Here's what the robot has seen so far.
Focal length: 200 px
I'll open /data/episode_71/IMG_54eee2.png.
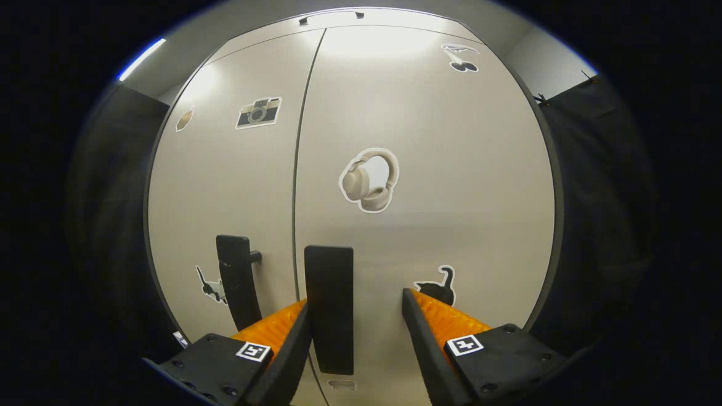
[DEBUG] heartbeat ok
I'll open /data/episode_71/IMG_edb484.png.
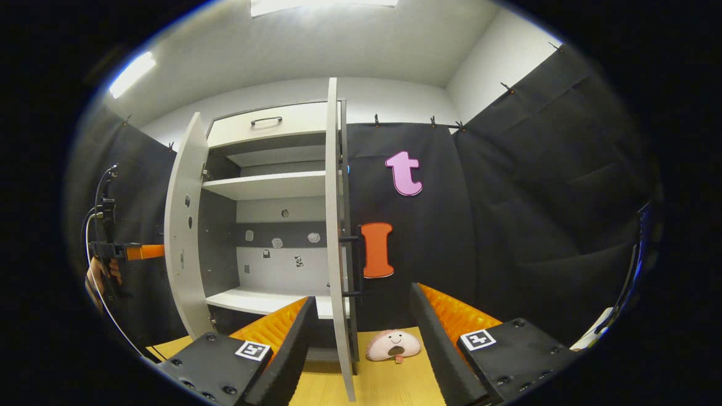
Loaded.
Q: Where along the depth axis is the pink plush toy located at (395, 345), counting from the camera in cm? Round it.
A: Roughly 35 centimetres from the viewpoint.
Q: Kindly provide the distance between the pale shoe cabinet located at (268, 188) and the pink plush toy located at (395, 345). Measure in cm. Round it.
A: I get 51 centimetres.
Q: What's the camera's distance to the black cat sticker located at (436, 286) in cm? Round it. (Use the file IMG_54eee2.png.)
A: The camera is 13 centimetres from the black cat sticker located at (436, 286).
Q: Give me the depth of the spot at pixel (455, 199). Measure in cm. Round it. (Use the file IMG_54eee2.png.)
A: 14 centimetres from the camera.
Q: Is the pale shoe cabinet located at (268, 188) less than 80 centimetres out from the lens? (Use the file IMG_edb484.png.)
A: Yes.
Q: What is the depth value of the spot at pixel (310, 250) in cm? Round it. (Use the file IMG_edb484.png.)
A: It's roughly 50 centimetres from the lens.
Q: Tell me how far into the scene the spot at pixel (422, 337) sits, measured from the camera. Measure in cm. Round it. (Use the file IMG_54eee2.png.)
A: Maybe 7 centimetres.
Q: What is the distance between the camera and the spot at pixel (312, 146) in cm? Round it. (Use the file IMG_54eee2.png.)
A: Looks like 15 centimetres.
